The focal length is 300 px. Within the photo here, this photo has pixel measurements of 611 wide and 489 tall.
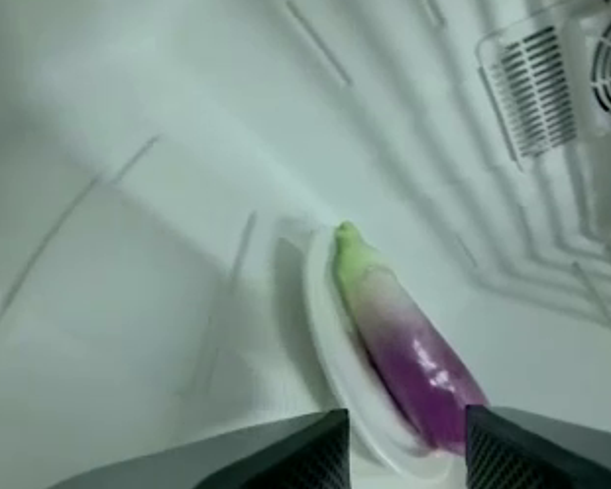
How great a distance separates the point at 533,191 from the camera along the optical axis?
0.620 ft

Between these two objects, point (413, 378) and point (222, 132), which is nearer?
point (413, 378)

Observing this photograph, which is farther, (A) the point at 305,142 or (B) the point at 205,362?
(A) the point at 305,142

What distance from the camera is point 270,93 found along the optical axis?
16.7 centimetres

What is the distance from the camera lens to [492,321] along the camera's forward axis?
251 mm

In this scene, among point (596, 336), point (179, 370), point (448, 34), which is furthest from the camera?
point (596, 336)

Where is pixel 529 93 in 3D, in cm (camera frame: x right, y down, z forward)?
(13.2, -10.1, 14.0)

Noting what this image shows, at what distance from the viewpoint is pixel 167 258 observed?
0.427ft

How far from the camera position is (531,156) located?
0.169m

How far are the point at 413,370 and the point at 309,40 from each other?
0.185m

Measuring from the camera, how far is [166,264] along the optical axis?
0.128m

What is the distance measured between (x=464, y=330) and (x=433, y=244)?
11.1cm

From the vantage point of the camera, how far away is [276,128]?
18.1 cm

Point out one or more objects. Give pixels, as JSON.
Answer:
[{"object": "eggplant", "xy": [411, 346]}]

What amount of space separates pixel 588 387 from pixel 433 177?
0.220 m

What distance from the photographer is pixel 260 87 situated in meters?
0.165

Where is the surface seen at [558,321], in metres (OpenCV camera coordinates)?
(0.226, 0.070, 0.198)

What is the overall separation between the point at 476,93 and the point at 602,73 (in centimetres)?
8.5
